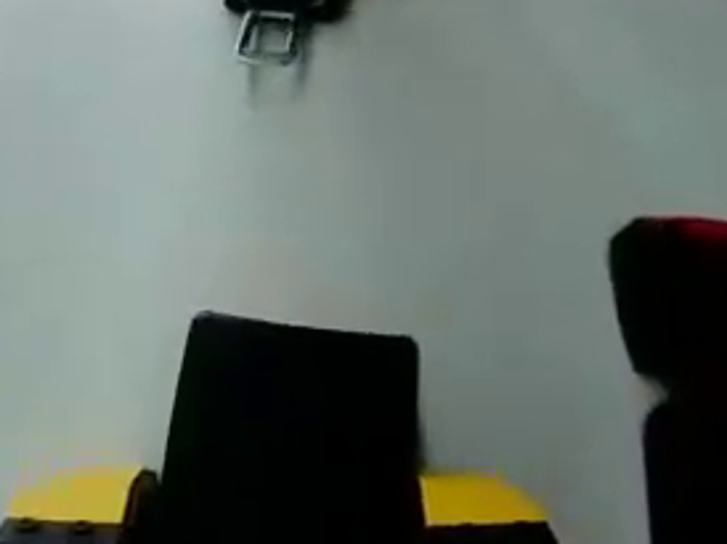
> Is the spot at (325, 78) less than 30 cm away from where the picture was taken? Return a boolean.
True
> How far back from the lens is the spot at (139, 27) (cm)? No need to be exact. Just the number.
19
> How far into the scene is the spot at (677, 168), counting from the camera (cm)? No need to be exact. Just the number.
19
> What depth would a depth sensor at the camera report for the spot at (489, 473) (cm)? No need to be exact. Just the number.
13
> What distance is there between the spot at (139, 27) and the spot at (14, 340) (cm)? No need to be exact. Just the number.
13
